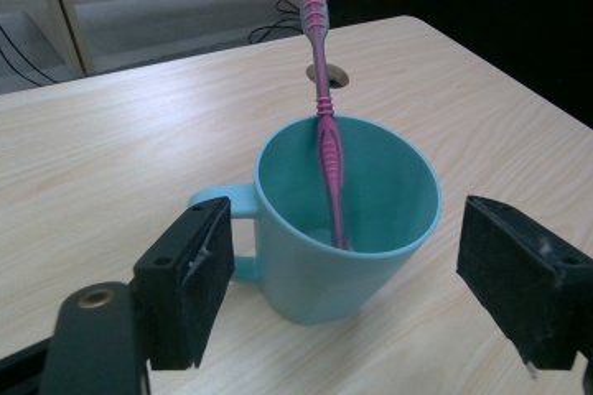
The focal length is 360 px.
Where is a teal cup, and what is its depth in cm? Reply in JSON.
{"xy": [317, 278], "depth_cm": 15.8}
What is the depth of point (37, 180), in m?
0.248
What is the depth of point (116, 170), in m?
0.266
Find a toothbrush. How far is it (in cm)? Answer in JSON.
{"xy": [333, 147], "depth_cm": 18.6}
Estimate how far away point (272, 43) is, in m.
0.424
